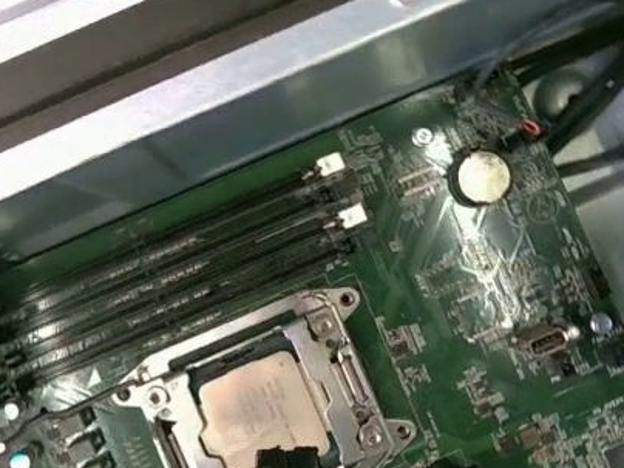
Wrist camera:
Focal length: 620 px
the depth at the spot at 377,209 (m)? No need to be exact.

I'd say 0.24 m.

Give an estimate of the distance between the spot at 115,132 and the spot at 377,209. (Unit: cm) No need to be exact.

Estimated: 16 cm.

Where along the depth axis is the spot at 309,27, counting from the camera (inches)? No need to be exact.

Roughly 4 in.

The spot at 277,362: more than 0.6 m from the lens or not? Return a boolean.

false

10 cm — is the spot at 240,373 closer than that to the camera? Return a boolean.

false

